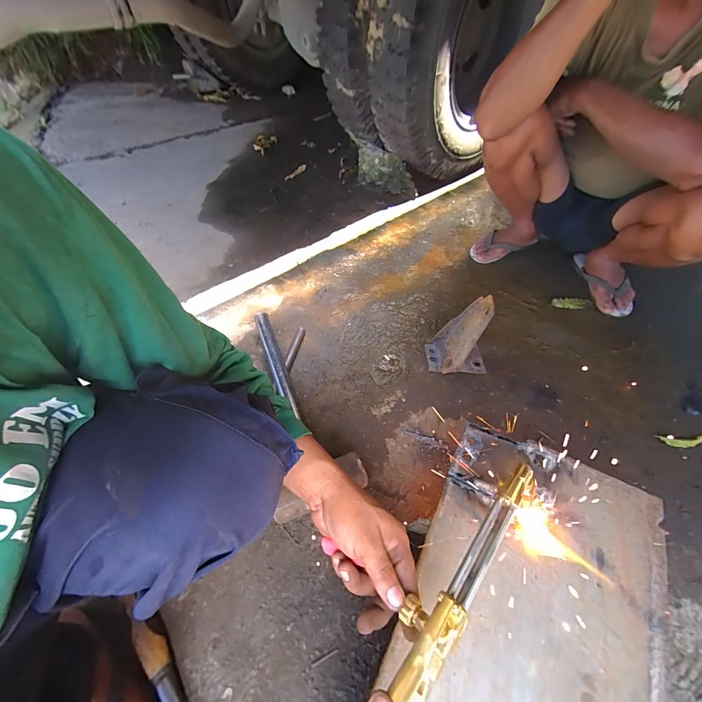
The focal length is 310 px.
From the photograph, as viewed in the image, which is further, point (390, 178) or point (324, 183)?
point (324, 183)

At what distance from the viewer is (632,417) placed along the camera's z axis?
65.6cm

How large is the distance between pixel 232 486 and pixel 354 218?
109.8 centimetres

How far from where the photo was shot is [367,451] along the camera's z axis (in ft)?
1.95

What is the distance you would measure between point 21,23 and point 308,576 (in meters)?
1.33

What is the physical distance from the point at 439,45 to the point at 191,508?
1262 mm

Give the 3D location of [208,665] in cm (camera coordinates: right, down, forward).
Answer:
(-20.0, 44.1, 43.0)

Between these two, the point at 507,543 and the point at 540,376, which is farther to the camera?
the point at 540,376

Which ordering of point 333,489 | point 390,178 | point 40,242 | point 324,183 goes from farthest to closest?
point 324,183 → point 390,178 → point 333,489 → point 40,242

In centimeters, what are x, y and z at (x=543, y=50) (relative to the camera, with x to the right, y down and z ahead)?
(30.2, -47.1, 48.2)

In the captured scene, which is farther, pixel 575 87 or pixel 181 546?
pixel 575 87

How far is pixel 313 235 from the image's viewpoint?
1.07 m

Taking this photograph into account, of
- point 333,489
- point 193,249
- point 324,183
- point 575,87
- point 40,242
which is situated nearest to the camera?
point 40,242

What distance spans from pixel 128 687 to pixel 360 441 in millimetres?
451

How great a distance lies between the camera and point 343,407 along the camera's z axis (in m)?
0.65

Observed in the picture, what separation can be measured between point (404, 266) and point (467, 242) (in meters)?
0.27

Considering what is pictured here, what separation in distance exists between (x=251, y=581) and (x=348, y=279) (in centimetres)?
74.2

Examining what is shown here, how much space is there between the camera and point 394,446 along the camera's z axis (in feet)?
1.98

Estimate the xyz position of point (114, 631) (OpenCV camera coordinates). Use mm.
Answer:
(-348, 413, 452)

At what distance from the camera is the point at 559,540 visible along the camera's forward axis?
38.2 cm

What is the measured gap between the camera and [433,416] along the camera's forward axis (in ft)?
2.09

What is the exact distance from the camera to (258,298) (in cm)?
87.3

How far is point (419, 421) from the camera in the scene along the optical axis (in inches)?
25.00
